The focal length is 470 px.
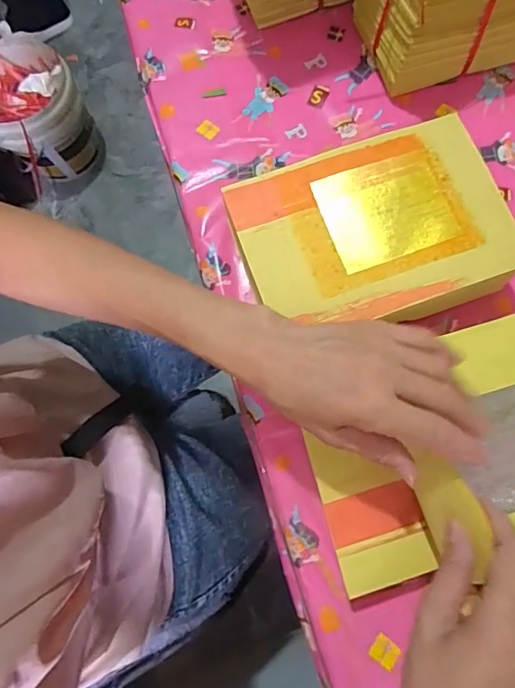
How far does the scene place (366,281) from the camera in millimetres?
374

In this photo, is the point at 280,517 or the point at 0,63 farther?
the point at 0,63

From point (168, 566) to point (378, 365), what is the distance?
1.195 feet

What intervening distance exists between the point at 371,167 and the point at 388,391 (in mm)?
224

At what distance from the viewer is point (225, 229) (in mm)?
458

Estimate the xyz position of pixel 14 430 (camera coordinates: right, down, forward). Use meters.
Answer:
(-0.164, 0.055, 0.351)

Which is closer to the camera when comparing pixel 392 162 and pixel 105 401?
pixel 392 162

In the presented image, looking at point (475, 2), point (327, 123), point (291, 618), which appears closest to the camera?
point (475, 2)

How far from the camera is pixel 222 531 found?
552 mm

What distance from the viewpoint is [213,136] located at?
0.483 m

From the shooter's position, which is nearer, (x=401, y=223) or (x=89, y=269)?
(x=89, y=269)

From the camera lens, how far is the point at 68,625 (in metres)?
0.319

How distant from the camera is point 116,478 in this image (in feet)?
1.591

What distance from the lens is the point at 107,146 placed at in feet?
4.341

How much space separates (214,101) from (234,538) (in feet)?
1.586

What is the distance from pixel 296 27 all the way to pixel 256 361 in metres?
0.425

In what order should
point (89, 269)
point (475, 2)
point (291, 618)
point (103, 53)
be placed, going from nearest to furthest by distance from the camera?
point (89, 269)
point (475, 2)
point (291, 618)
point (103, 53)

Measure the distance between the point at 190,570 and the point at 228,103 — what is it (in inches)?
19.56

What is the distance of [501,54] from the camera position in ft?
1.471

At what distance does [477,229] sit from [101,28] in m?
1.488

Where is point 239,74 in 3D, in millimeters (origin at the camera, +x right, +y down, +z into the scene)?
(-18, -299, 488)

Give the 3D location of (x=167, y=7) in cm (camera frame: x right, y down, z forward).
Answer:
(-10.2, -38.9, 50.8)

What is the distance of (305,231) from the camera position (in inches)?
15.25
